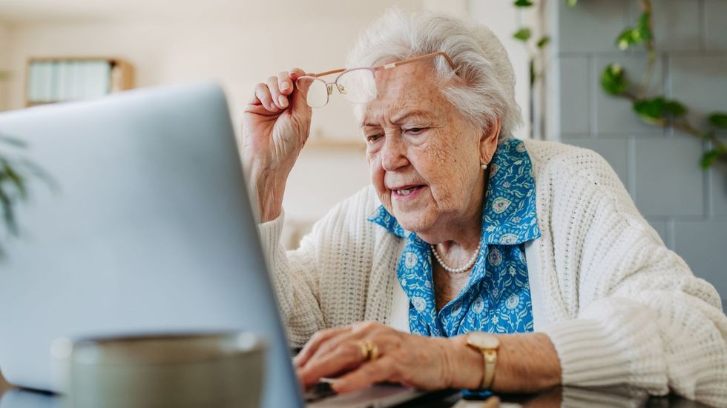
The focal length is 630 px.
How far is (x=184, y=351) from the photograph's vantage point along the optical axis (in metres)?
0.39

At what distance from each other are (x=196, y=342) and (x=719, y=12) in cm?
258

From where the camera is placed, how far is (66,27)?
577 cm

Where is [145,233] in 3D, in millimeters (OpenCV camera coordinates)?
(-165, 22, 473)

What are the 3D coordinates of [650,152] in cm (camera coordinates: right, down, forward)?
(110, -20, 239)

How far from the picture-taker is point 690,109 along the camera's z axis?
2387 mm

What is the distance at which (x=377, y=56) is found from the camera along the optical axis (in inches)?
52.3

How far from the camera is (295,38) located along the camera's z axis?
5.54 metres

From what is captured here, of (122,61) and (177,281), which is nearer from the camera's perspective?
(177,281)

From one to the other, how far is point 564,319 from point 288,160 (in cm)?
65

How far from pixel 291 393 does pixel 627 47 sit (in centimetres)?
233

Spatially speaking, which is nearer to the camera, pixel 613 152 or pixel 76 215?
pixel 76 215

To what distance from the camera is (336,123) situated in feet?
17.6

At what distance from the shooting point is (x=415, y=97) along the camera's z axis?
1.26 m

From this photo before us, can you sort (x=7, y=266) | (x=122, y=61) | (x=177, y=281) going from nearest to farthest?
(x=177, y=281), (x=7, y=266), (x=122, y=61)

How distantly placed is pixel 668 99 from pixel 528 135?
1.84 feet

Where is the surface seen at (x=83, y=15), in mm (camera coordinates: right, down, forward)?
(-2496, -1679, 5582)

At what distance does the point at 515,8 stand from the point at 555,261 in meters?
1.62

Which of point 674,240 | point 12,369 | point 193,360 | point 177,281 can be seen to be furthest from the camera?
point 674,240

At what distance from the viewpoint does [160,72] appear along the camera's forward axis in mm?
5656

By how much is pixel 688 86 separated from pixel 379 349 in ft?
7.19

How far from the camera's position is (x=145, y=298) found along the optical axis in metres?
0.49
